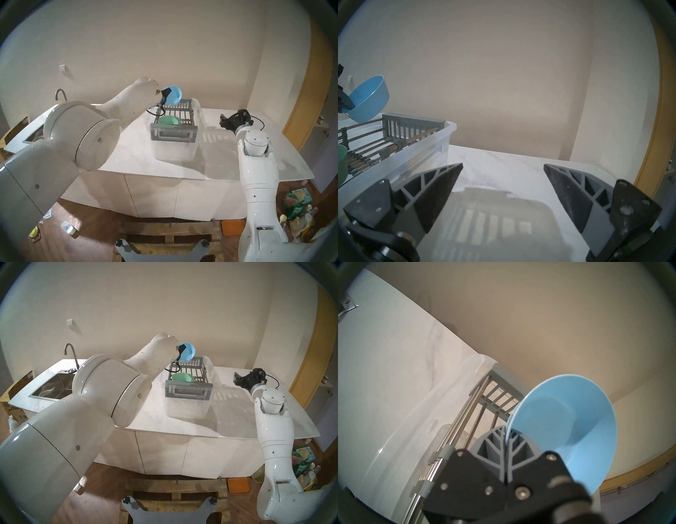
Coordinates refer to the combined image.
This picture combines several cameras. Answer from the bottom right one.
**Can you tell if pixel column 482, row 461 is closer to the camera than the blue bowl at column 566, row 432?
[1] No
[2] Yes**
[2] Yes

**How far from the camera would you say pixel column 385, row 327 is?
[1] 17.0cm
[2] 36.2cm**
[2] 36.2cm

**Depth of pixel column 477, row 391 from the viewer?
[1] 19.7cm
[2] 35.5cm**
[1] 19.7cm

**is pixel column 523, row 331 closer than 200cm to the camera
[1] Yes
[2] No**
[1] Yes

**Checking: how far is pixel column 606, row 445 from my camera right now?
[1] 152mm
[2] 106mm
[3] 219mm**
[1] 152mm

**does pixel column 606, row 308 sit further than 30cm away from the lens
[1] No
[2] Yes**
[2] Yes

